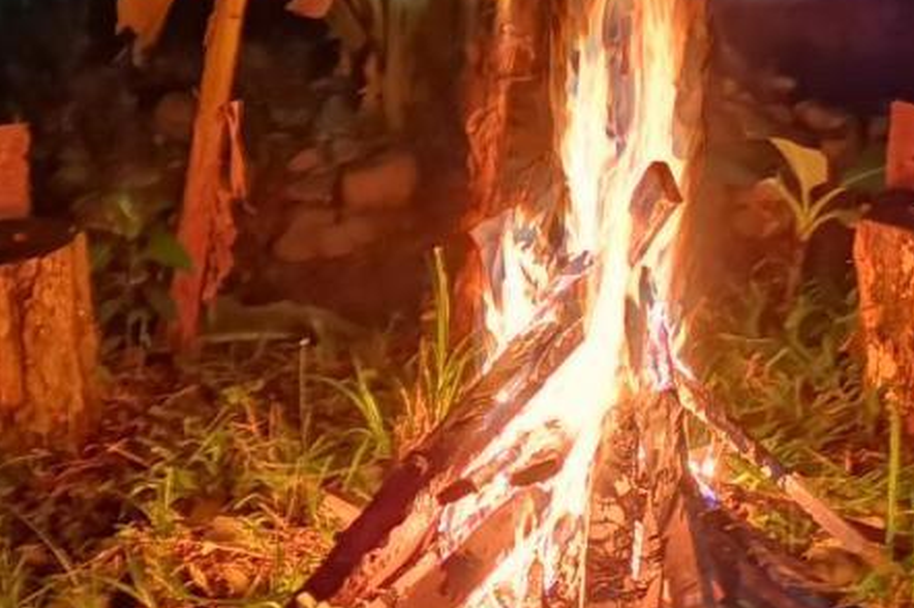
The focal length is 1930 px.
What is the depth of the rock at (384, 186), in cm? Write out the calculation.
Endpoints: (340, 182), (419, 182)
True size ≈ 18.5 cm
Apparent size = 419 − 340 = 79 px
Distance = focal length × true size ÷ apparent size = 1930 × 18.5 ÷ 79 = 452.0 cm
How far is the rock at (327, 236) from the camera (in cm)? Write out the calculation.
Endpoints: (276, 236), (380, 235)
True size ≈ 24.5 cm
Apparent size = √((380 − 276)² + (236 − 235)²) = 104 px
Distance = focal length × true size ÷ apparent size = 1930 × 24.5 ÷ 104 = 454.7 cm
